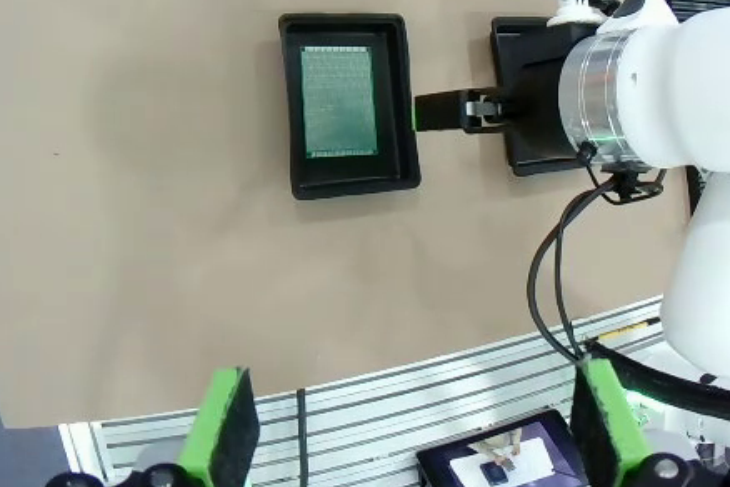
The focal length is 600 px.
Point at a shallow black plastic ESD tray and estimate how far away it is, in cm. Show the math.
Position in the image: (392, 169)
Opposite edges: (342, 14), (356, 194)
Size in pixels = √((356 - 342)² + (194 - 14)²) = 181 px
True size ≈ 19.1 cm
Depth = focal length · true size / size in pixels = 600 · 19.1 / 181 = 63.3 cm
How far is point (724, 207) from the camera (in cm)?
32.0
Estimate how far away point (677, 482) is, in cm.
9.0
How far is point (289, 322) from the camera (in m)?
0.614
